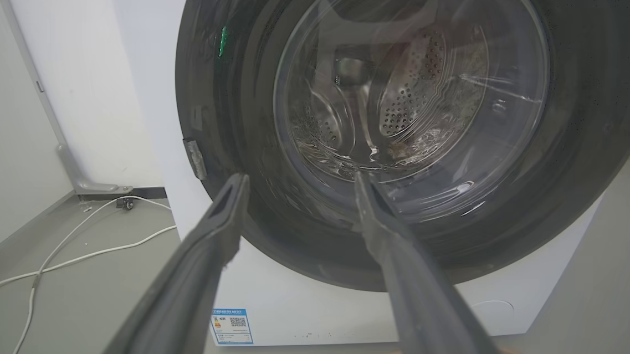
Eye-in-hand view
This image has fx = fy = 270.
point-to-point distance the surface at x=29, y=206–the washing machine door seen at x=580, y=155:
133 centimeters
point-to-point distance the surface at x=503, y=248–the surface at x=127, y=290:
82 centimeters
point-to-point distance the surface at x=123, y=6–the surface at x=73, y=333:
71 centimeters
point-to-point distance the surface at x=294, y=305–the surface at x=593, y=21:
53 centimeters
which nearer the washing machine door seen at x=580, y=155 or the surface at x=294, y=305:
the washing machine door seen at x=580, y=155
